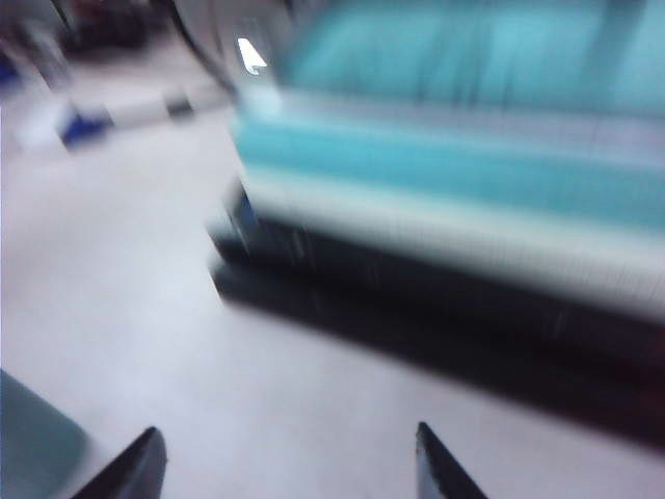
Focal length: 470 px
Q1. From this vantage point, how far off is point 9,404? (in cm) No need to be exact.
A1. It's about 20 cm away.

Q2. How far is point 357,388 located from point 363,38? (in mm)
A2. Roughly 187 mm in a straight line.

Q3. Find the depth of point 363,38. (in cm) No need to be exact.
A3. Its depth is about 26 cm.

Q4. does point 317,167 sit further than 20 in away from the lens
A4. Nope

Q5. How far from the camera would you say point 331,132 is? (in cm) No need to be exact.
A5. Depth: 22 cm.

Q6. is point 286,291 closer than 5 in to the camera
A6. Nope

